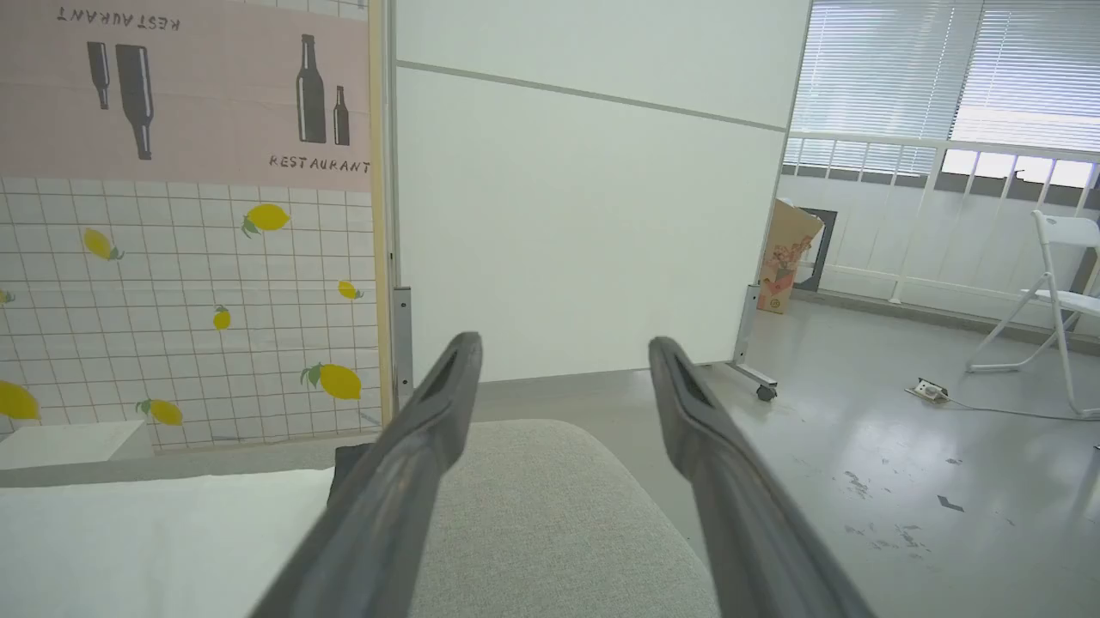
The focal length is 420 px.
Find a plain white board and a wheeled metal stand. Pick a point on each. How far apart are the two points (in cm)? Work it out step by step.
Plain white board: at (586, 202), depth ≈ 117.0 cm
Wheeled metal stand: at (766, 391), depth ≈ 138.9 cm
Difference in the image plane ≈ 83.5 cm
Depth difference = 138.9 - 117.0 = 21.9 cm
Total distance = sqrt(difference in the image plane^2 + depth difference^2) = sqrt(83.5^2 + 21.9^2) = 86.3 cm
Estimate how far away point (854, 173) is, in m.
2.745
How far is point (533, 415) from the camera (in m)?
1.231
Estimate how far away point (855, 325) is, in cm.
230.0
